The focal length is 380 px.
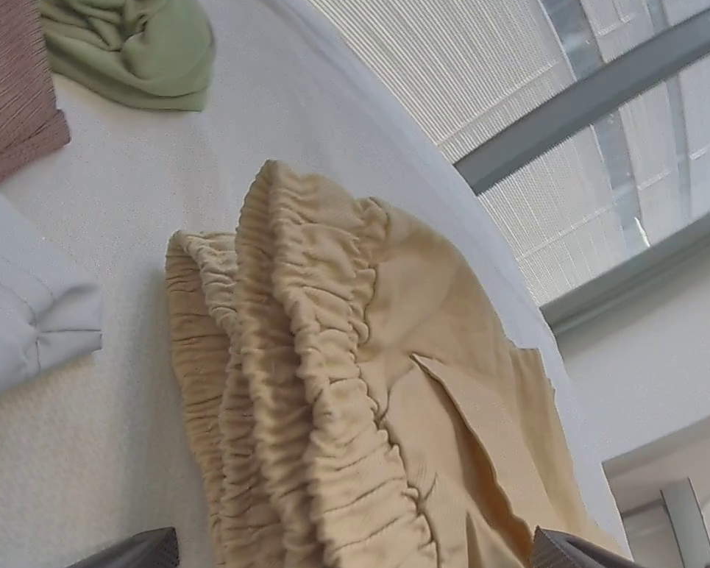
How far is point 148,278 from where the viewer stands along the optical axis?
0.10 metres

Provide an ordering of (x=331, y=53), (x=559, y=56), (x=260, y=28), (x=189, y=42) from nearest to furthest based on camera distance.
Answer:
(x=189, y=42)
(x=260, y=28)
(x=331, y=53)
(x=559, y=56)

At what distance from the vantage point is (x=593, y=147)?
4.660 feet

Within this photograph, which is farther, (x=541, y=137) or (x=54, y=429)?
(x=541, y=137)

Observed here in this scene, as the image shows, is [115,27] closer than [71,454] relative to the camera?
No

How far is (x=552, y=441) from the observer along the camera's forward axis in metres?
0.26

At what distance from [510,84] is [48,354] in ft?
5.13

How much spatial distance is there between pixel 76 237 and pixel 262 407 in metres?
0.07

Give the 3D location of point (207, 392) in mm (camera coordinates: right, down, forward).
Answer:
(-35, 25, 85)

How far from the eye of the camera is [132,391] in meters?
0.08

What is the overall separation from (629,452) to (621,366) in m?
0.44

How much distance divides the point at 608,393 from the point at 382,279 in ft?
7.02

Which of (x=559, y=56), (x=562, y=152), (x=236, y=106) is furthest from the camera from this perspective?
(x=562, y=152)

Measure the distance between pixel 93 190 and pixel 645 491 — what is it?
2.80 metres

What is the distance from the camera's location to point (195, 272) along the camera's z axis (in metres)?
0.10

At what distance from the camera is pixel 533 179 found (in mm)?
1508

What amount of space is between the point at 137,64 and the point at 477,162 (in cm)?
149.5

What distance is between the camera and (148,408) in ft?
0.26

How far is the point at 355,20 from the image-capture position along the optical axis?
1.06 metres

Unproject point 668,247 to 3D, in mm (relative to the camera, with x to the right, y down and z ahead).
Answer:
(1589, -244, 1632)

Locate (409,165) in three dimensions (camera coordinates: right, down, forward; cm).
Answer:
(7.1, -15.6, 49.9)

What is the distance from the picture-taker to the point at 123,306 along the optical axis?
0.09 meters
